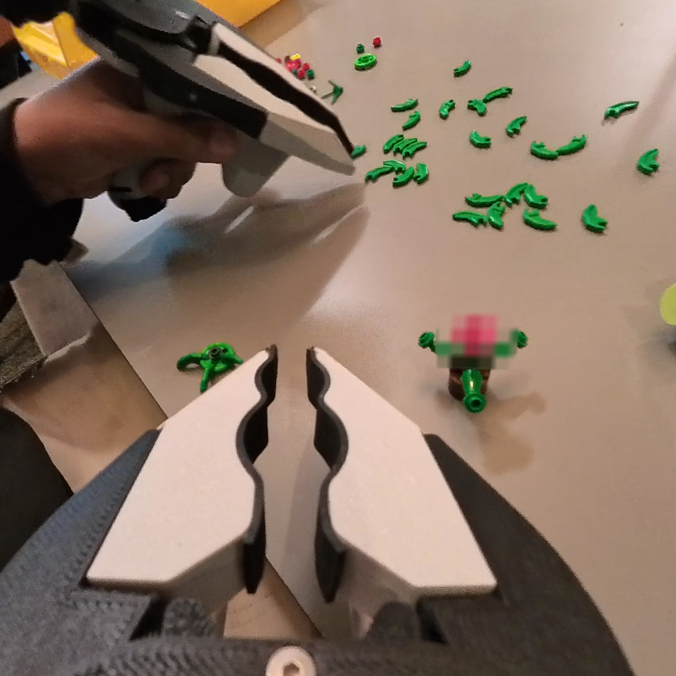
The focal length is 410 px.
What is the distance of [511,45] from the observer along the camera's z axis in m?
0.360

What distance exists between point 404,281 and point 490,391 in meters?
0.077

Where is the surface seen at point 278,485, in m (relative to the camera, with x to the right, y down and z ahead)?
(-0.026, 0.065, 0.170)

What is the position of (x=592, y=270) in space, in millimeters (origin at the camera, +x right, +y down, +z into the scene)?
(117, -28, 214)

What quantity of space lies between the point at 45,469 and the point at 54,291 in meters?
0.176

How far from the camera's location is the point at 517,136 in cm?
29.0

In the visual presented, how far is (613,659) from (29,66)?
88.8 centimetres

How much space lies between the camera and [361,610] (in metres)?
0.070

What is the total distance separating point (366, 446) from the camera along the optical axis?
89mm

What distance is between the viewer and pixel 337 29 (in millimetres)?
455

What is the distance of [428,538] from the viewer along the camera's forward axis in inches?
2.71

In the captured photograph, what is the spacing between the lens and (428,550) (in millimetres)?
67

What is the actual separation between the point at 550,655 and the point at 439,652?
1.7 centimetres

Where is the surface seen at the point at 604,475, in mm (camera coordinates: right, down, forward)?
(95, 52, 155)

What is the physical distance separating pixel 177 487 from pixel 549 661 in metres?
0.064

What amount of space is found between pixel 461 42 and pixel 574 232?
239mm

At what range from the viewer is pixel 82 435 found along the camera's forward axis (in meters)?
0.209

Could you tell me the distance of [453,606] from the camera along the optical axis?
58 mm
